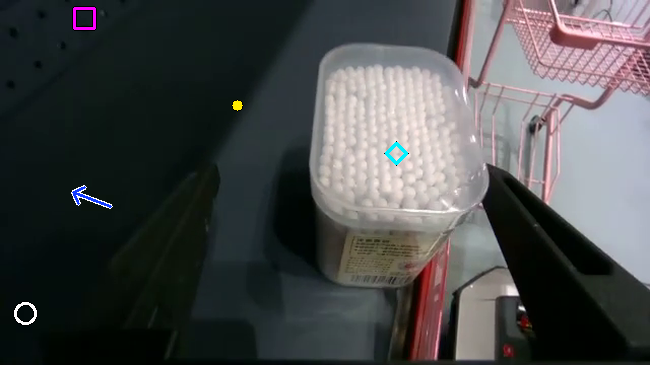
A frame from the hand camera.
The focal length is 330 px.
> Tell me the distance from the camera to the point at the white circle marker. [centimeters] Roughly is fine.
~18 centimetres.
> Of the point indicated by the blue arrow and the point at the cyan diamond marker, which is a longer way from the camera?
The point indicated by the blue arrow.
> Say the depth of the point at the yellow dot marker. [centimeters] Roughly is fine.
~24 centimetres.
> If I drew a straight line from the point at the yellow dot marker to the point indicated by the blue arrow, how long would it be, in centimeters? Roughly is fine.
~12 centimetres.
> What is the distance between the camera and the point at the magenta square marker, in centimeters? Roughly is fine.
~28 centimetres.
